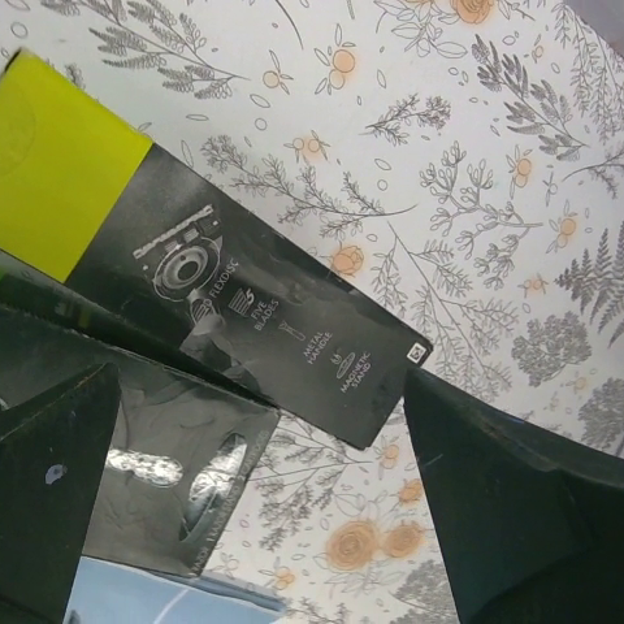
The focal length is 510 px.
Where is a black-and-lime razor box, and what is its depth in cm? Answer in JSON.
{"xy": [50, 178], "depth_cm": 14.7}
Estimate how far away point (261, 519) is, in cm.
31.9
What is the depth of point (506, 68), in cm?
30.0
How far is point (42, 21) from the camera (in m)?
0.224
